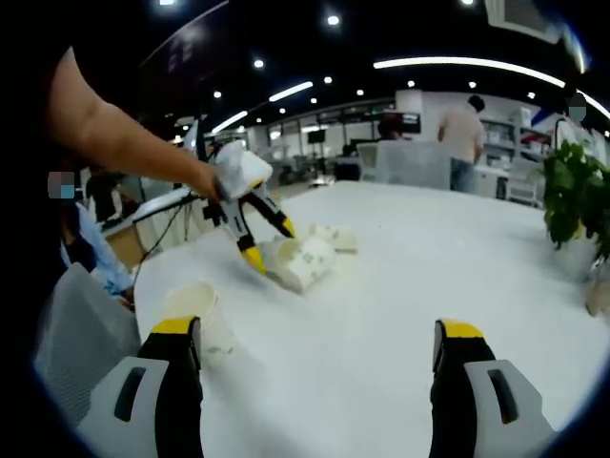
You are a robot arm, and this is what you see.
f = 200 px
Of the point at (310, 367) and the point at (452, 270), the one sitting further away is the point at (452, 270).
The depth at the cups at (300, 259) is 0.32 m.
The point at (448, 236) is at a depth of 0.44 m.
